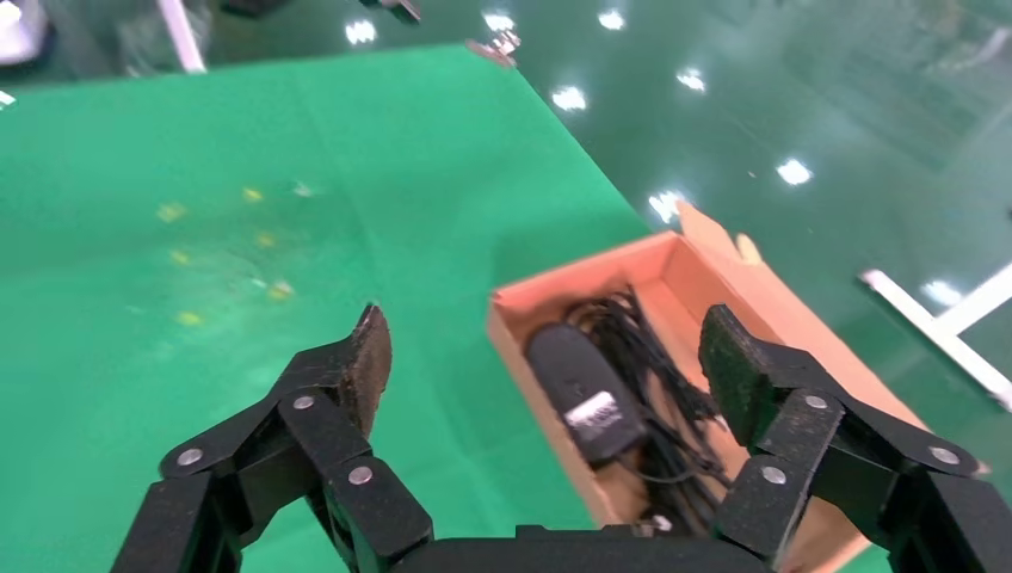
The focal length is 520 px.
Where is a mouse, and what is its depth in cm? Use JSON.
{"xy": [581, 394], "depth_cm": 34.0}
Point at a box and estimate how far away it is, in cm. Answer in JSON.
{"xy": [716, 281], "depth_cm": 41.4}
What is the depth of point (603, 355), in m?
0.357
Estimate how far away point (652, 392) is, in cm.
37.5
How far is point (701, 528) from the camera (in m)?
0.319
